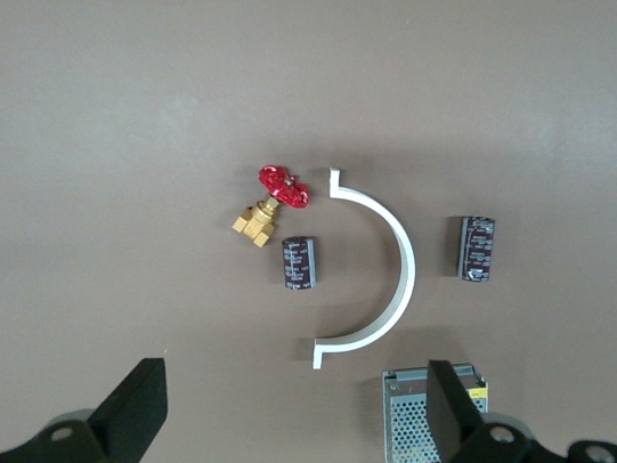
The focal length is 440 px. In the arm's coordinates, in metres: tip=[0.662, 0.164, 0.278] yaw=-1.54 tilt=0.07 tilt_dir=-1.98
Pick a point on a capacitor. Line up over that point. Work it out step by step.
Capacitor: at (299, 252)
Spot straight below the gripper: (295, 251)
Offset right in the picture ≈ 0.004 m
Offset up in the picture ≈ -0.001 m
Picture right, in the arm's axes = (cos(yaw), sin(yaw)) = (cos(-1.54), sin(-1.54)) = (0.031, -1.000)
Picture up, in the arm's axes = (-sin(yaw), cos(yaw)) = (1.000, 0.031)
Move = offset right × picture right + offset up × picture up = 0.004 × (0.031, -1.000) + (-0.001) × (1.000, 0.031) = (-0.001, -0.004) m
New position = tip + move = (0.662, 0.164) + (-0.001, -0.004) = (0.661, 0.160) m
Length of the move = √((-0.001)² + (-0.004)²) = 0.004 m
Lined up before the move (within 0.02 m)? 0.004 < 0.02, so yes
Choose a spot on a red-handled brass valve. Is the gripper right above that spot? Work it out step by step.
Red-handled brass valve: at (283, 186)
Spot straight below the gripper: (295, 251)
Offset right in the picture ≈ -0.009 m
Offset up in the picture ≈ 0.062 m
Picture right, in the arm's axes = (cos(yaw), sin(yaw)) = (cos(-1.54), sin(-1.54)) = (0.031, -1.000)
Picture up, in the arm's axes = (-sin(yaw), cos(yaw)) = (1.000, 0.031)
Move = offset right × picture right + offset up × picture up = -0.009 × (0.031, -1.000) + 0.062 × (1.000, 0.031) = (0.062, 0.011) m
New position = tip + move = (0.662, 0.164) + (0.062, 0.011) = (0.724, 0.175) m
Length of the move = √(0.062² + 0.011²) = 0.063 m
Lined up (within 0.02 m)? 0.063 ≥ 0.02, so no
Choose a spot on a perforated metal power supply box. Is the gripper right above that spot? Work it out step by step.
Perforated metal power supply box: at (410, 446)
Spot straight below the gripper: (295, 251)
Offset right in the picture ≈ 0.111 m
Offset up in the picture ≈ -0.205 m
Picture right, in the arm's axes = (cos(yaw), sin(yaw)) = (cos(-1.54), sin(-1.54)) = (0.031, -1.000)
Picture up, in the arm's axes = (-sin(yaw), cos(yaw)) = (1.000, 0.031)
Move = offset right × picture right + offset up × picture up = 0.111 × (0.031, -1.000) + (-0.205) × (1.000, 0.031) = (-0.202, -0.117) m
New position = tip + move = (0.662, 0.164) + (-0.202, -0.117) = (0.460, 0.047) m
Length of the move = √((-0.202)² + (-0.117)²) = 0.233 m
Lined up (within 0.02 m)? 0.233 ≥ 0.02, so no
